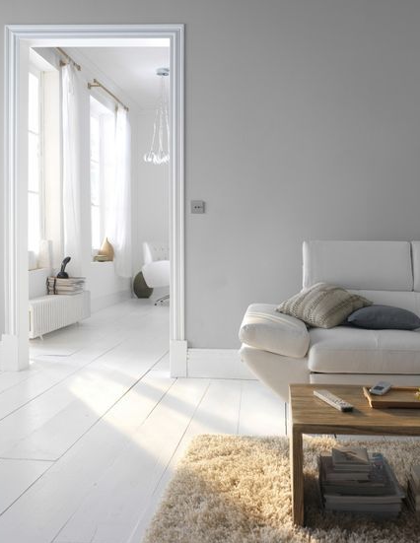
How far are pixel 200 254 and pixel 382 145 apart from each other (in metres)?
1.35

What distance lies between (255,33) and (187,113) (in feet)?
2.21

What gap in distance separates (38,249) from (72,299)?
0.62m

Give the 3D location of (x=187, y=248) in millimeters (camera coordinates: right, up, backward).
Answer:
(-145, 149, -3883)

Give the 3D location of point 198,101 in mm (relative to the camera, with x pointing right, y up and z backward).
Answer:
(-74, 1108, -3838)

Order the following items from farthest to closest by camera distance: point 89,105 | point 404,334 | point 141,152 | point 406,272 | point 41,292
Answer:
point 141,152 → point 89,105 → point 41,292 → point 406,272 → point 404,334

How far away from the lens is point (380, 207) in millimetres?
3776

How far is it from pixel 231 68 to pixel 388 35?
101cm

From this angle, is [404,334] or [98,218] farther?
[98,218]

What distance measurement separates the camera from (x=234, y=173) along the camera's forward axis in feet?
12.6

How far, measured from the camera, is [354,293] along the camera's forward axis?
11.2ft

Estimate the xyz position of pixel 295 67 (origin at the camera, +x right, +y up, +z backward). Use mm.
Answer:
(547, 1310, -3791)

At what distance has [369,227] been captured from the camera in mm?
3781

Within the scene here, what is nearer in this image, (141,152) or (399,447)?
(399,447)

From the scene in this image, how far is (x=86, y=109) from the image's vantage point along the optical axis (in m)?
6.78

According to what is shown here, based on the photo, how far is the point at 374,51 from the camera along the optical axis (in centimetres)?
375

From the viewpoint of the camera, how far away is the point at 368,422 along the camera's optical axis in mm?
1750

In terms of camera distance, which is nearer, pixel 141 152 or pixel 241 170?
pixel 241 170

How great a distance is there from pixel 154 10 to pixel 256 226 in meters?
1.55

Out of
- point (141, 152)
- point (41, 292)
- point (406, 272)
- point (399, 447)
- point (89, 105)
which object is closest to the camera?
point (399, 447)

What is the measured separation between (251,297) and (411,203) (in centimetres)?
118

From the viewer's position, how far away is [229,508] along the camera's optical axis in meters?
1.89

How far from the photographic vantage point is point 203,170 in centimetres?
386
